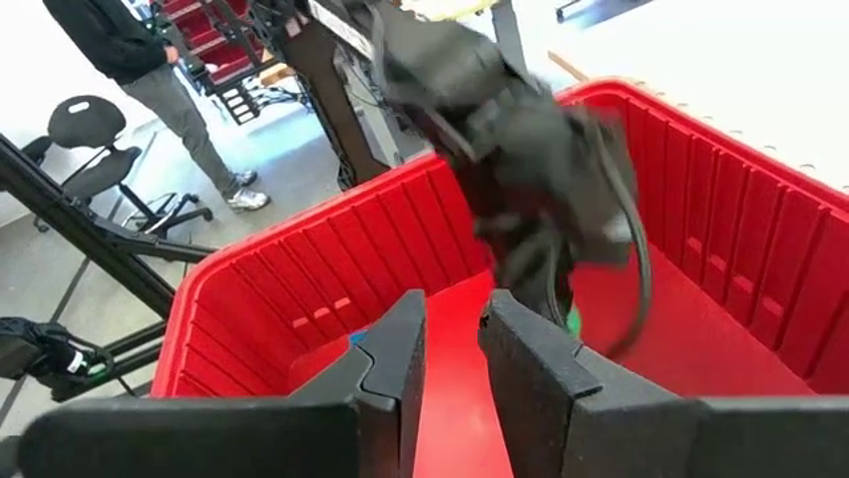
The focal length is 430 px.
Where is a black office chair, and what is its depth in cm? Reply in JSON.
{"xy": [82, 126], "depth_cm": 260.8}
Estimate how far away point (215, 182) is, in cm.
269.0
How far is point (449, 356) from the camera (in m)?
0.496
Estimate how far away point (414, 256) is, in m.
0.509
